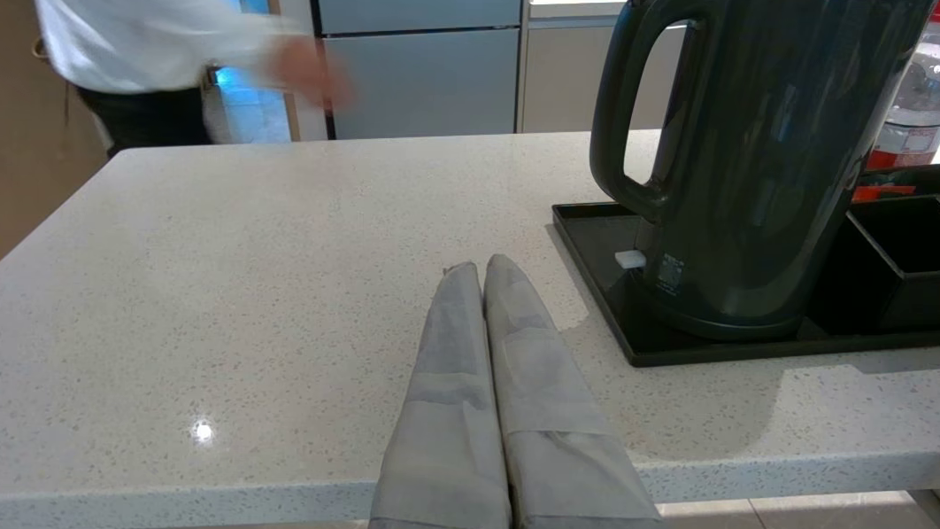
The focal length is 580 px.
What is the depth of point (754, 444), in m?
0.38
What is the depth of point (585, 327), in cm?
47.3
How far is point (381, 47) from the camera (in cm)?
194.7
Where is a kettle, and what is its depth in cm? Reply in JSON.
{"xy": [755, 147], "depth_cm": 37.4}
